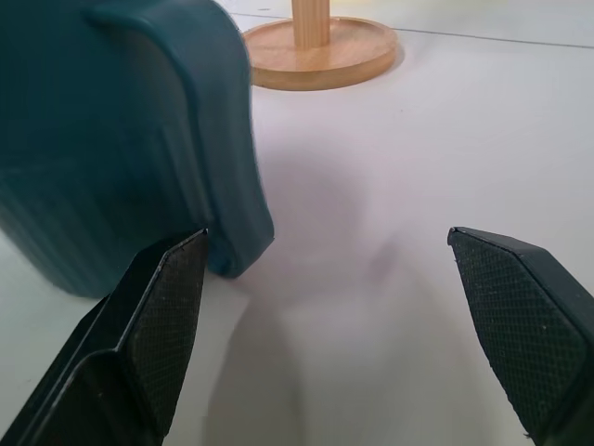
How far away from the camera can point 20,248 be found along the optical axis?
104 mm

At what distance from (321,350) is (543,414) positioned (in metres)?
0.056

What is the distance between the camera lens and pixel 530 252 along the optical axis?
2.89 inches

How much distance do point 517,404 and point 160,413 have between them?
67 mm

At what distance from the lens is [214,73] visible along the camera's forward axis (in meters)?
0.075

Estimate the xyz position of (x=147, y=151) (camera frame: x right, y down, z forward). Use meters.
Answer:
(-0.033, -0.016, 0.082)

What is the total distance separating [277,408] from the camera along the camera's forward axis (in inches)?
3.79

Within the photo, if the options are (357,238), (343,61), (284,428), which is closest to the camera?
(284,428)

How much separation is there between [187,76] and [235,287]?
0.236 feet

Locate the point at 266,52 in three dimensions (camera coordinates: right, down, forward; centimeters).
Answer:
(-1.8, -12.4, 26.5)

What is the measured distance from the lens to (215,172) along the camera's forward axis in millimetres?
90

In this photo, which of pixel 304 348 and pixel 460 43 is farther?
pixel 460 43

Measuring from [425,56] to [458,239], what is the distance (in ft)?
0.747

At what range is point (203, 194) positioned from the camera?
0.304 feet

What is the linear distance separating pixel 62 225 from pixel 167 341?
1.91 inches

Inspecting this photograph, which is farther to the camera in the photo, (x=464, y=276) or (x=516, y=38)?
(x=516, y=38)

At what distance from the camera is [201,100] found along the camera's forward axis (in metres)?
0.075

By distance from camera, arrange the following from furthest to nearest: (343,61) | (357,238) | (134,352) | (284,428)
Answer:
(343,61) > (357,238) > (284,428) > (134,352)

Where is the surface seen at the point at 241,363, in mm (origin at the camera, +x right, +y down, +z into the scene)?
(-15, 41, 106)

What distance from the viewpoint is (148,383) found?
0.061 m

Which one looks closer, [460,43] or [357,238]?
[357,238]

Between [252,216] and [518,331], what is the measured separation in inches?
2.75

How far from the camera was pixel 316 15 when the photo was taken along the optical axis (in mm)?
251
